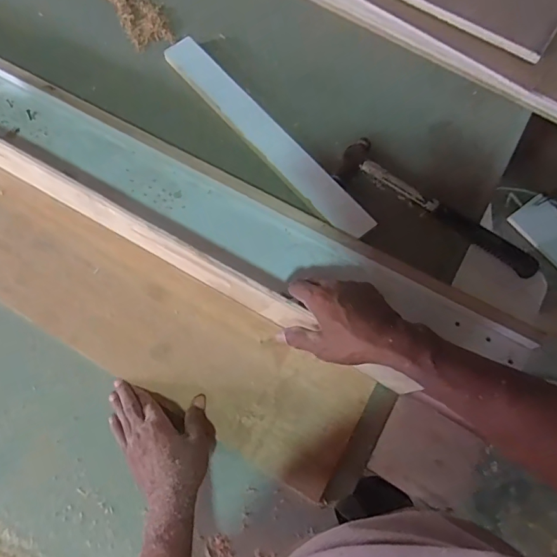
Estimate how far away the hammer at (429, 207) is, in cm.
64.7
